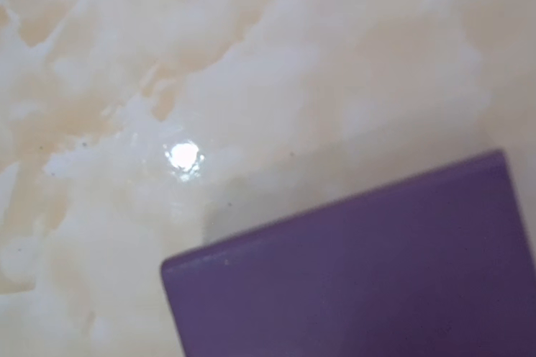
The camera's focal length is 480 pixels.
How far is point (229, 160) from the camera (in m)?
0.096
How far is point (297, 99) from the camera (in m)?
0.090
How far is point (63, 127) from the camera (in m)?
0.109
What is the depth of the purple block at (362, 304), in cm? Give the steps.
Actual size: about 6.0 cm
Edges: (184, 355), (532, 256)
Apparent size = sqrt((532 - 184)^2 + (355 - 256)^2) = 362 px
Distance from the camera = focal length * actual size / apparent size = 480 * 6.0 / 362 = 8.0 cm
